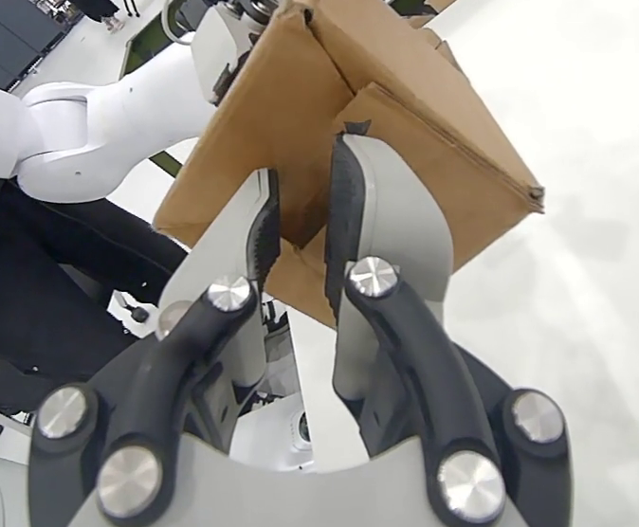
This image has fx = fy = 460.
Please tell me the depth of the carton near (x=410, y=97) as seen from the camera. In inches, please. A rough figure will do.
5 in

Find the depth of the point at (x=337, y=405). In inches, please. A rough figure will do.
18 in

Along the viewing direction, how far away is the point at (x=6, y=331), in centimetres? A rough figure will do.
71 cm

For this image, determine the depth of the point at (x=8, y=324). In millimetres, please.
709 mm

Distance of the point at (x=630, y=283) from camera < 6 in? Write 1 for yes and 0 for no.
0

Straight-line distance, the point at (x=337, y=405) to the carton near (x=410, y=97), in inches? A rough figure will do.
15 in

